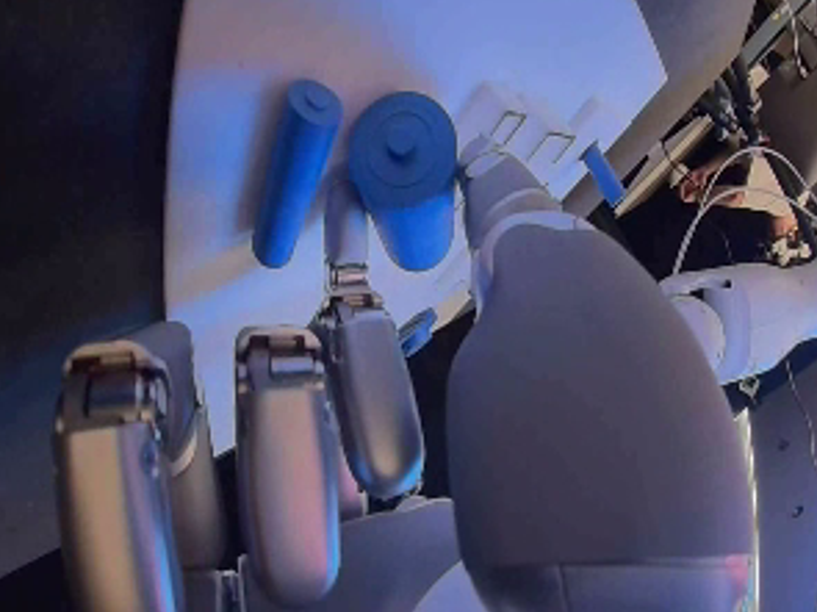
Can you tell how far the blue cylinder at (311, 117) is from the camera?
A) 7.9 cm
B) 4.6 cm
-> A
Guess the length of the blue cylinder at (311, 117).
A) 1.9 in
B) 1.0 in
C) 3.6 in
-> A
